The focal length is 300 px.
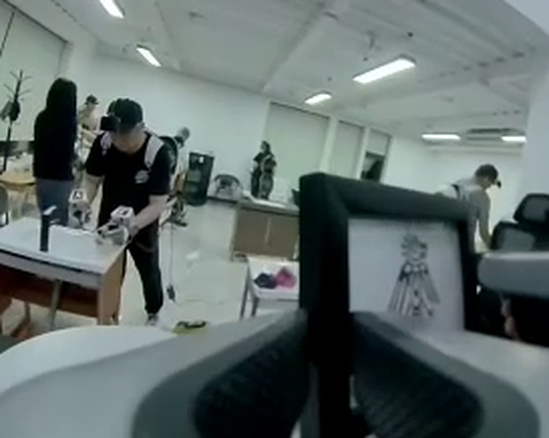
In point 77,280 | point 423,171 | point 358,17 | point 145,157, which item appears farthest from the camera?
point 423,171

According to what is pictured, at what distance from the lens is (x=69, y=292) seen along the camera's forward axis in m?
1.580

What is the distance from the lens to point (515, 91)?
9.475 feet

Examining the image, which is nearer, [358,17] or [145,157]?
[145,157]

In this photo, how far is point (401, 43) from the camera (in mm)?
2810

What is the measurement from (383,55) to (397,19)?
36.89 inches

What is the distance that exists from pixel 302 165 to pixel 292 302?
12.237 ft

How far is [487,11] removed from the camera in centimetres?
141.3

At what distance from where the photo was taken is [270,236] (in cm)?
384.8

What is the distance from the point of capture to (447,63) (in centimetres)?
295.9

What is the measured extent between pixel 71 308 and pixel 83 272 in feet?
1.231

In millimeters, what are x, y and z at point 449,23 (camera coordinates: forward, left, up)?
(2115, -1588, 1777)

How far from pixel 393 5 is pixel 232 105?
133.79 inches

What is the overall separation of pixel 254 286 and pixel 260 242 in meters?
2.337

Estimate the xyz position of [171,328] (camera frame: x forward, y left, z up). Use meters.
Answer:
(2.250, 0.763, -0.821)

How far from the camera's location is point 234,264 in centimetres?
378.3

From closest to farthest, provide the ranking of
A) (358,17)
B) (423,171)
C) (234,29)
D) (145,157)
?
(145,157) → (358,17) → (234,29) → (423,171)

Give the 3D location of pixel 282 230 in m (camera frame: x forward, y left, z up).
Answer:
(3.857, -0.099, -0.142)

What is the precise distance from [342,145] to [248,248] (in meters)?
2.314

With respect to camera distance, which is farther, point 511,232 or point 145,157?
point 145,157

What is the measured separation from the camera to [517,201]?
1845mm

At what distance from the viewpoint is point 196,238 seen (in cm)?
436.4
